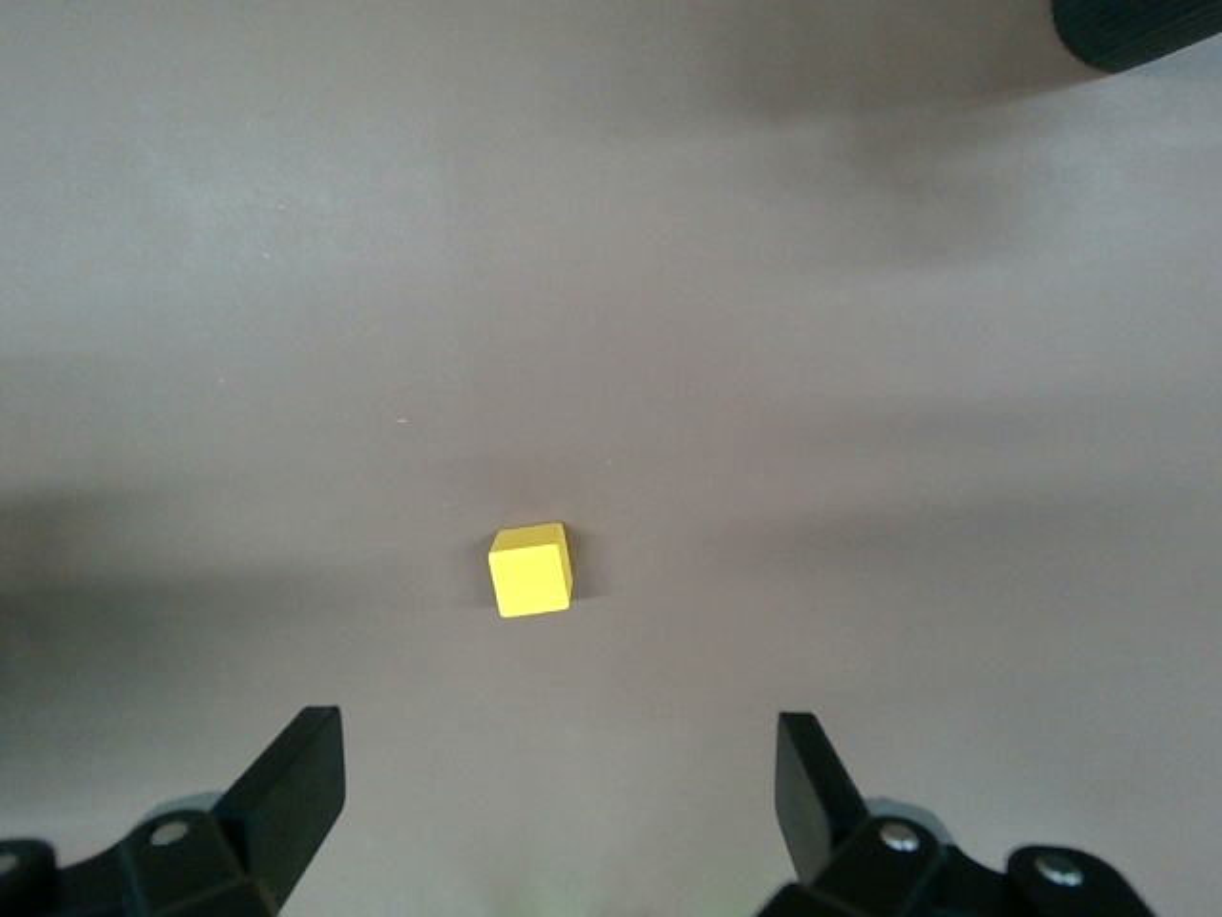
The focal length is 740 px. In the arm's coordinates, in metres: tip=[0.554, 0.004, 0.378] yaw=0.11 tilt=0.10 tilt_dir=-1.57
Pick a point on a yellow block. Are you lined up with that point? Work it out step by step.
Yellow block: pixel (527, 558)
Spot straight below the gripper: (601, 433)
Gap right in the image ≈ -0.049 m
Gap up in the image ≈ -0.075 m
Image right, in the arm's axes = (cos(yaw), sin(yaw)) = (cos(0.11), sin(0.11)) = (0.994, 0.110)
Image up, in the arm's axes = (-sin(yaw), cos(yaw)) = (-0.110, 0.994)
Move = gap right × image right + gap up × image up = -0.049 × (0.994, 0.110) + (-0.075) × (-0.110, 0.994) = (-0.040, -0.080) m
New position = tip + move = (0.554, 0.004) + (-0.040, -0.080) = (0.514, -0.076) m
Distance to move = √((-0.040)² + (-0.080)²) = 0.089 m
Lined up (within 0.02 m)? 0.089 ≥ 0.02, so no
